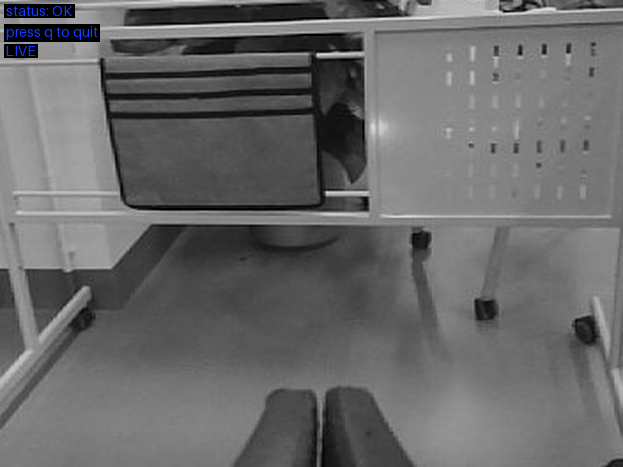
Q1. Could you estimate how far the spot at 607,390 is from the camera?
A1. 1.76 m from the camera.

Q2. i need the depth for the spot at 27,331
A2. Close to 1.89 m.

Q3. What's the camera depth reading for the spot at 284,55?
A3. The depth is 1.52 m.

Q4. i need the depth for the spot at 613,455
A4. Roughly 1.56 m.

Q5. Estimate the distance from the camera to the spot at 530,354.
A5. Approximately 1.90 m.

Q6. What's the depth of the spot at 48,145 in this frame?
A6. Looks like 2.06 m.

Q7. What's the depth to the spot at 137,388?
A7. It's about 1.88 m away.

